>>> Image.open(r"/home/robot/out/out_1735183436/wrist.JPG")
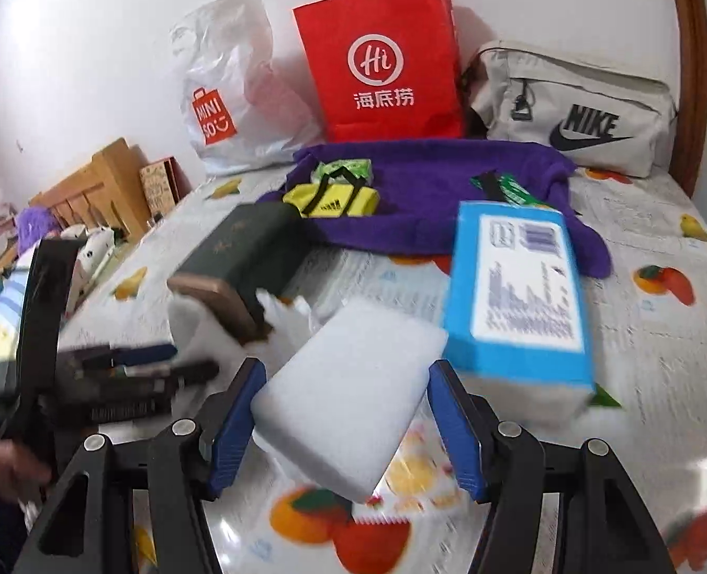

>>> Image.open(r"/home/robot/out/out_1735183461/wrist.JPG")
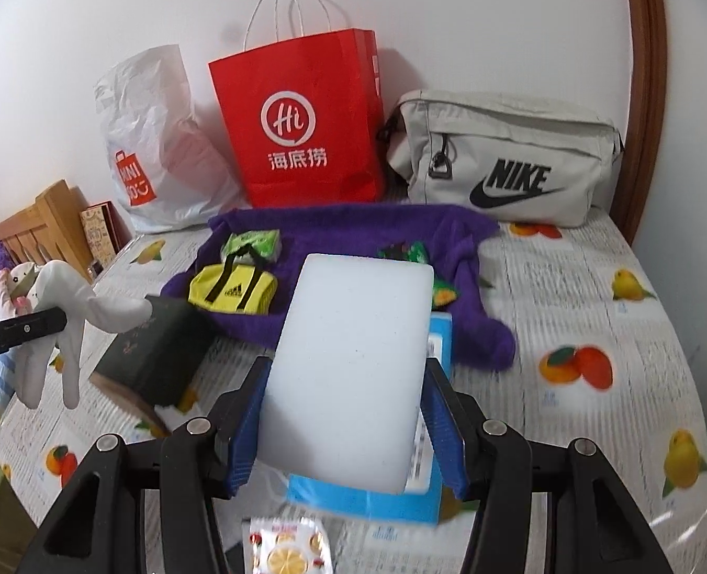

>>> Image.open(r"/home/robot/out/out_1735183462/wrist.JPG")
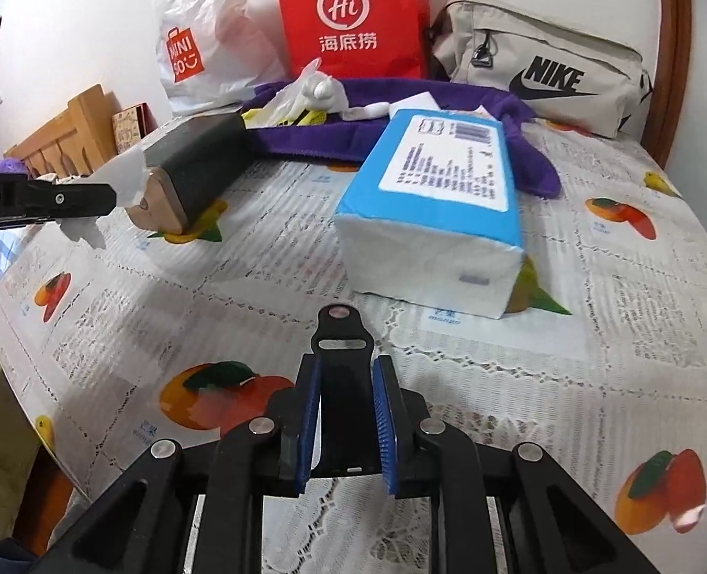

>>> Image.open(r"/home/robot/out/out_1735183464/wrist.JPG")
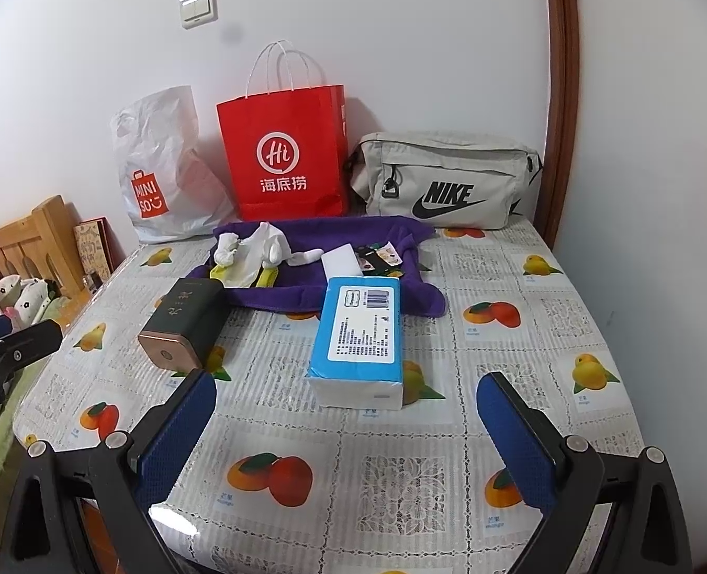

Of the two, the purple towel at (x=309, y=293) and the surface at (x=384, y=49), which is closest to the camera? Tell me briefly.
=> the purple towel at (x=309, y=293)
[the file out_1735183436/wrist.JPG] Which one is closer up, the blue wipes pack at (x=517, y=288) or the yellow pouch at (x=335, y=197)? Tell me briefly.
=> Should be the blue wipes pack.
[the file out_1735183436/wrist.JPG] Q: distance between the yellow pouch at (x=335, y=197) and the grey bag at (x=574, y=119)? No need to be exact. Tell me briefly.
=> Just about 0.36 m.
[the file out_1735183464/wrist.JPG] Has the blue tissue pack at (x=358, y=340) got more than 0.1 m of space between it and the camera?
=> Yes.
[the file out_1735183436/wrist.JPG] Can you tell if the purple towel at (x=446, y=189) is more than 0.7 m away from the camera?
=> No.
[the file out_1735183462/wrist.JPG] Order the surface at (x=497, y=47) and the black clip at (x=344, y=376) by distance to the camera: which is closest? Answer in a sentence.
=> The black clip at (x=344, y=376) is closer.
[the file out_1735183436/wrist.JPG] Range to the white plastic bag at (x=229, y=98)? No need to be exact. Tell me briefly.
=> Roughly 0.42 m.
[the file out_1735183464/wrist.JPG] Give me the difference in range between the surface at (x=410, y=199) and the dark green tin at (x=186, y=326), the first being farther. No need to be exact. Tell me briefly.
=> Roughly 0.24 m.
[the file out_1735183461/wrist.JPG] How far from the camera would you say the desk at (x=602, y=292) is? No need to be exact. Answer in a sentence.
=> The desk at (x=602, y=292) sits about 0.31 m away.
